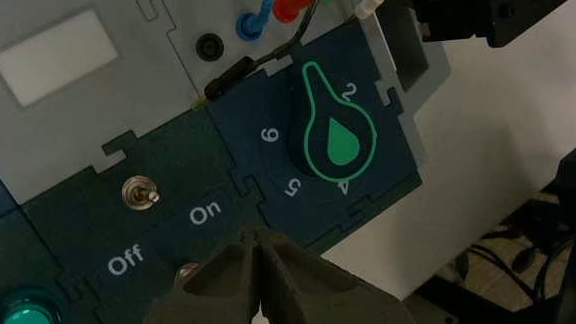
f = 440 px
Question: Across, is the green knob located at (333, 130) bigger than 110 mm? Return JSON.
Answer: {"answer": false}

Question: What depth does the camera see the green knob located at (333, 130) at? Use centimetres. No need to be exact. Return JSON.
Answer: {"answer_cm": 22}

